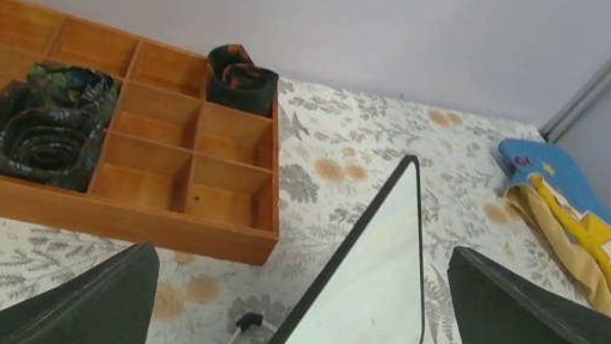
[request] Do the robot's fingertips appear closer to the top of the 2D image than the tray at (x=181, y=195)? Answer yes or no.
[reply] no
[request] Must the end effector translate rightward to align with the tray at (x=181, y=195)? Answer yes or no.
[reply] no
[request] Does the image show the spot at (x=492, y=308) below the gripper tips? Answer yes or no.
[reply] yes
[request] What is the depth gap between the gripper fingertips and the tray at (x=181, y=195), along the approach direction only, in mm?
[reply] 250
